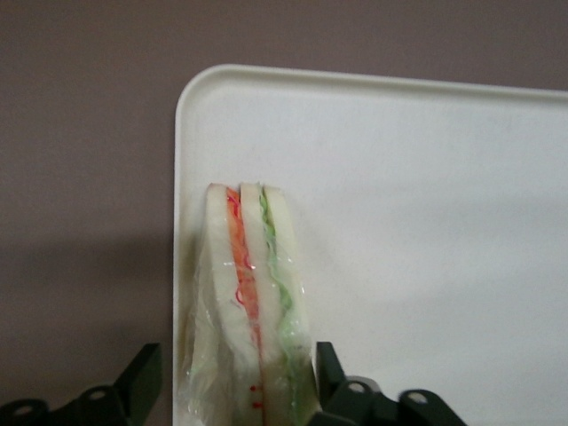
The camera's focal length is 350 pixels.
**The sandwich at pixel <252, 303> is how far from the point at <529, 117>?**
254 mm

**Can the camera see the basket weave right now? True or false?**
False

